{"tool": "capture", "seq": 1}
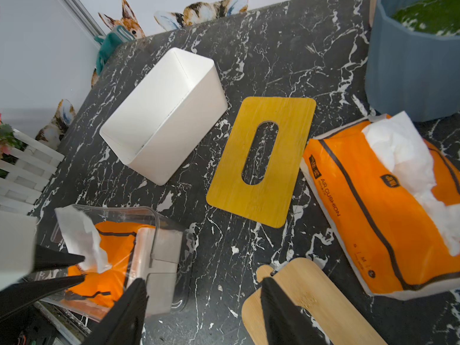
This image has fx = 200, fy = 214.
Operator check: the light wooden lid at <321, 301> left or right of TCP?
Right

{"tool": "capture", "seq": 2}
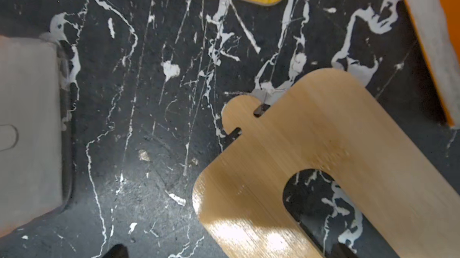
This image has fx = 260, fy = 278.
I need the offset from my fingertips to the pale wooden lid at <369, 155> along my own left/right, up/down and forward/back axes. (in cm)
7.2 centimetres right, 0.8 centimetres up and 4.8 centimetres forward

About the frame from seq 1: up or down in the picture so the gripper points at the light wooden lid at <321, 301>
Down

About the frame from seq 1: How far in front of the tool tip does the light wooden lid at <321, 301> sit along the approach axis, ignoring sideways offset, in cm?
7.8 centimetres

